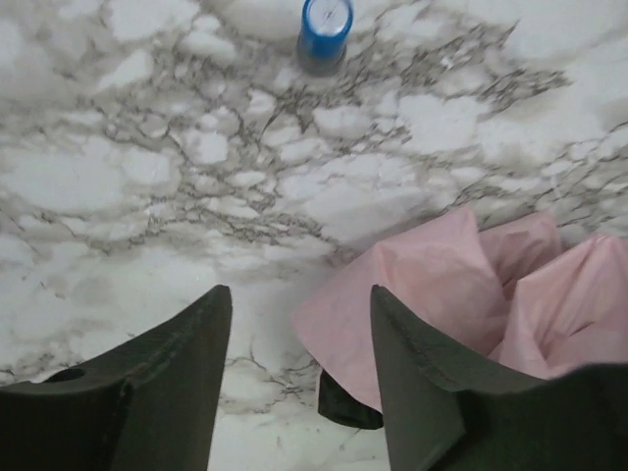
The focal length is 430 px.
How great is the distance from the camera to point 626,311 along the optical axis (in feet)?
0.757

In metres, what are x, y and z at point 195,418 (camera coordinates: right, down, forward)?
(-0.029, 0.045, 0.104)

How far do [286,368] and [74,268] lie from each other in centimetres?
16.1

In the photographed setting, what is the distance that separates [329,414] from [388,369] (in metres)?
0.191

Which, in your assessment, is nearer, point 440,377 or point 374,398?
point 440,377

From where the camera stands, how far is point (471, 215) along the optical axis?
267 mm

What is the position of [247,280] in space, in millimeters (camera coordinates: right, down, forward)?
(-46, 31, 296)

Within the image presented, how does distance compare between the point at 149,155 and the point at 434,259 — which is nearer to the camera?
the point at 434,259

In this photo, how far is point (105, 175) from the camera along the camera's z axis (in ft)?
0.937

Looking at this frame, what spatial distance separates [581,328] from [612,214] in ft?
0.388

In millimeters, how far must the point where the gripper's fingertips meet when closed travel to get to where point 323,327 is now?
108

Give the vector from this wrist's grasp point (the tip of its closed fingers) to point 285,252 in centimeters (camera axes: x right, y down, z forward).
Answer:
(-1.5, -0.9, 14.7)

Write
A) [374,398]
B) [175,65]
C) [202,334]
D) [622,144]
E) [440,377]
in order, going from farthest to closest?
[622,144]
[175,65]
[374,398]
[202,334]
[440,377]

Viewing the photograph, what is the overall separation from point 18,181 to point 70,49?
0.093 meters

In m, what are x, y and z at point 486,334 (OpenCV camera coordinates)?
(0.110, 0.063, 0.268)

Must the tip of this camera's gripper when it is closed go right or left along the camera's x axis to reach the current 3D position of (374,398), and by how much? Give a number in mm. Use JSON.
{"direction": "right", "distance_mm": 38}

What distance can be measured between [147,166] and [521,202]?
0.862 ft

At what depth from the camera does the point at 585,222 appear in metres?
0.307

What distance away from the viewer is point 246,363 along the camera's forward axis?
300 millimetres

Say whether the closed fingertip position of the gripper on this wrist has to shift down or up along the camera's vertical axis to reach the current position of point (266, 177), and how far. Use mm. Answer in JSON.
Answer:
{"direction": "up", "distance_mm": 60}

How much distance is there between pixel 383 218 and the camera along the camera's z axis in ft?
0.978

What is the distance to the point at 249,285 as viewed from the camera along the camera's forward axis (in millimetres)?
296

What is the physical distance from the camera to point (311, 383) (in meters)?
0.304

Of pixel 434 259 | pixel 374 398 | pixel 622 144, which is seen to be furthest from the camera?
pixel 622 144

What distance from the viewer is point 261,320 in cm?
29.8

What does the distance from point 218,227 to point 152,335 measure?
197 millimetres

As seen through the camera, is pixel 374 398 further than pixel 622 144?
No
